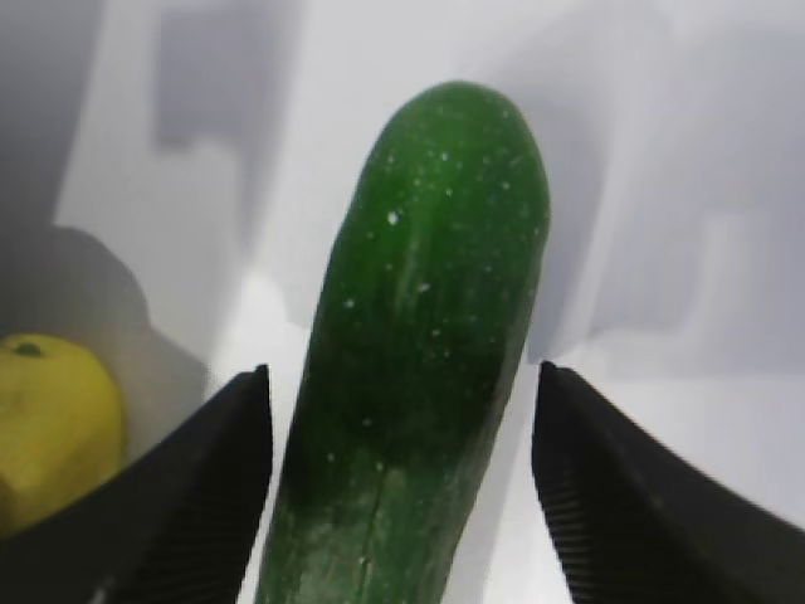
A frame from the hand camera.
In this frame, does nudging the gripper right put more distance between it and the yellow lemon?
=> yes
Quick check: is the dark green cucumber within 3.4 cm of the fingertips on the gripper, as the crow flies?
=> yes
